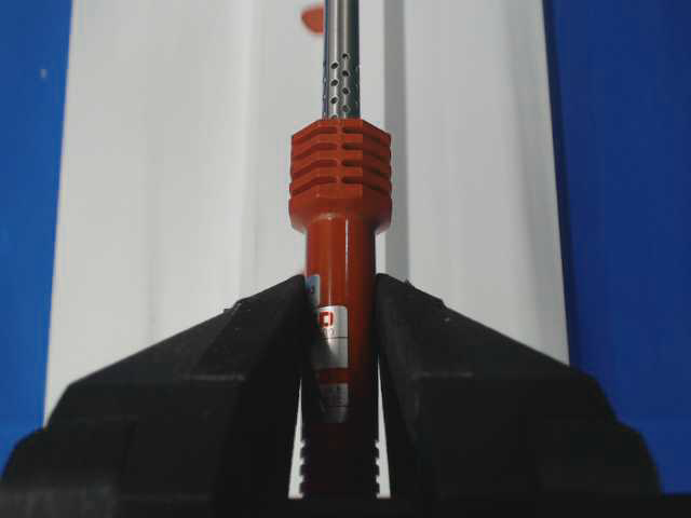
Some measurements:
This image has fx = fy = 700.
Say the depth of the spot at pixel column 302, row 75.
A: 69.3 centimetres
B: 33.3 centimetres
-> B
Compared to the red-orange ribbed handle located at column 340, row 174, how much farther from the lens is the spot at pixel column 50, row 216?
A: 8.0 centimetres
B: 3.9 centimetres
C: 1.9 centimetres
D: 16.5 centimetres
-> D
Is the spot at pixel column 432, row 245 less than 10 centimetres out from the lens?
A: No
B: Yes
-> A
